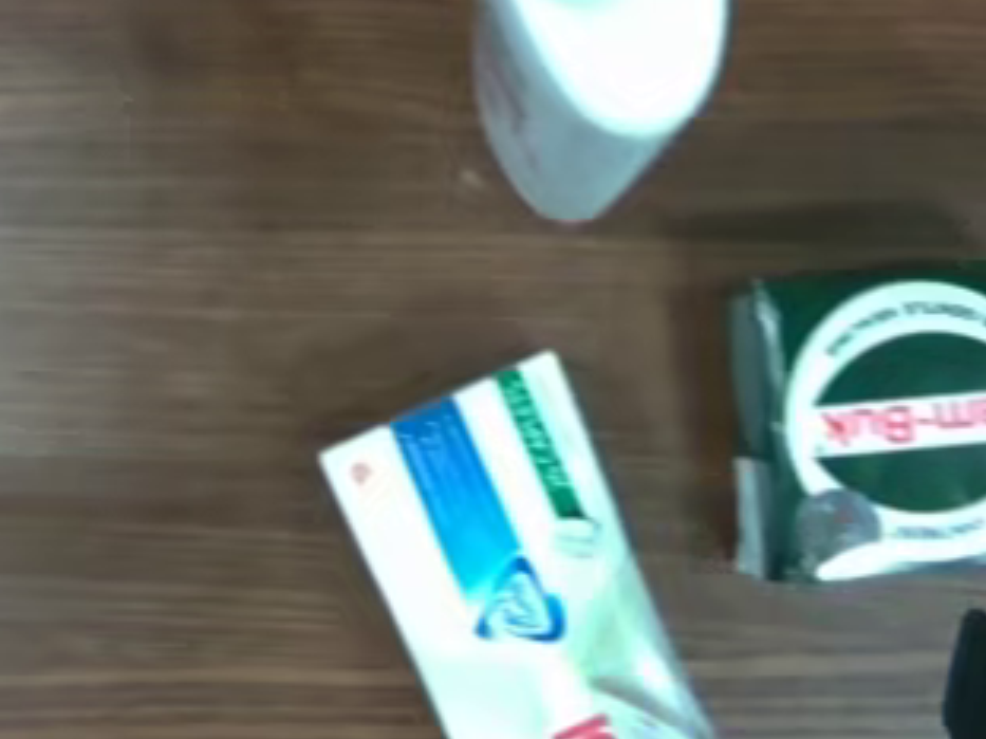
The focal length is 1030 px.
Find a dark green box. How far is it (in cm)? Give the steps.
Position in the image: (905, 375)
Edges: (892, 271), (918, 565)
Size in pixels = sqrt((918 - 892)^2 + (565 - 271)^2) = 295 px
True size: about 5.9 cm
Distance from the camera = focal length * true size / size in pixels = 1030 * 5.9 / 295 = 20.6 cm
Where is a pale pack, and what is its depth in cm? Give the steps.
Position in the image: (473, 493)
Edges: (433, 697), (651, 602)
Size in pixels = sqrt((651 - 433)^2 + (697 - 602)^2) = 238 px
True size: about 4.5 cm
Distance from the camera = focal length * true size / size in pixels = 1030 * 4.5 / 238 = 19.5 cm
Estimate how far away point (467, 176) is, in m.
0.234
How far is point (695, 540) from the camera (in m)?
0.227
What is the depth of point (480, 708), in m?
0.195
